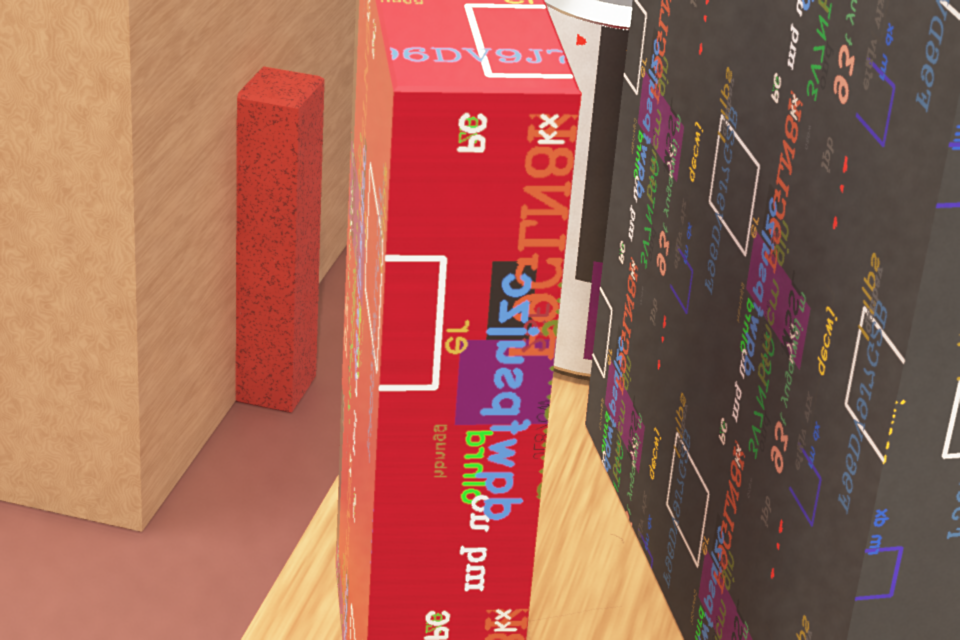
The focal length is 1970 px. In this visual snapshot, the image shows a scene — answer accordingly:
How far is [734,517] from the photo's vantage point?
1.505 feet

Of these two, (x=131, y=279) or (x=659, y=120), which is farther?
(x=131, y=279)

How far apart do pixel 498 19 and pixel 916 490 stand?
4.78 inches

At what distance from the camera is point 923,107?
35.0 cm

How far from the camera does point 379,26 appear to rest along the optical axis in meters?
0.378

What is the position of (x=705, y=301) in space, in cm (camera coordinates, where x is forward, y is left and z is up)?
(47.1, -5.4, 0.4)

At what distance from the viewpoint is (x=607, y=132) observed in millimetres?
560

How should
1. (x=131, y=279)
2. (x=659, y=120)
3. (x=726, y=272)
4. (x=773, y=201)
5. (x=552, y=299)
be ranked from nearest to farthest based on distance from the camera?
(x=552, y=299) → (x=773, y=201) → (x=726, y=272) → (x=659, y=120) → (x=131, y=279)

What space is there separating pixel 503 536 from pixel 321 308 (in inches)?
69.53

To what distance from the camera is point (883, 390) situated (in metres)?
0.373

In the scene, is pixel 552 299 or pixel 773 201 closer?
pixel 552 299

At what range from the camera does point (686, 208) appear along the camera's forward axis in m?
0.481

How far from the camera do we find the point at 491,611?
1.357 feet

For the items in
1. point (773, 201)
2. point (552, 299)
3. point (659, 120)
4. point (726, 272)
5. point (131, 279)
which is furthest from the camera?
point (131, 279)

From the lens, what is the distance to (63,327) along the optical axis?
1699mm

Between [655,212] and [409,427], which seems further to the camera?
[655,212]

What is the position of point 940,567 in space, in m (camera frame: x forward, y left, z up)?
(0.392, -0.092, -0.049)

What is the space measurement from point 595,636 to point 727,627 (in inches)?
1.77

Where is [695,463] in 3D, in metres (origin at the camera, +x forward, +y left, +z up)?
(0.485, -0.053, -0.035)

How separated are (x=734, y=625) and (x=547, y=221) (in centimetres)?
13.9

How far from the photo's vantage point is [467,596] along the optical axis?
0.411 m

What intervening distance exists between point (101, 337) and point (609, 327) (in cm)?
119.7

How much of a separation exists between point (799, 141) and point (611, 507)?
170mm
